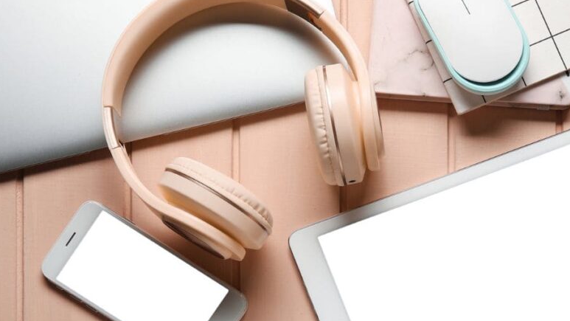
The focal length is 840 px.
At full length, the headphone ear cup at column 335, row 124 measures close to 7.7 cm.
In real life, the headphone ear cushion at column 321, row 128 is about 7.4 cm long.
The Euclidean distance from the beige headphone at column 212, row 190 to the smartphone at column 143, row 285 measures 12.2 cm.
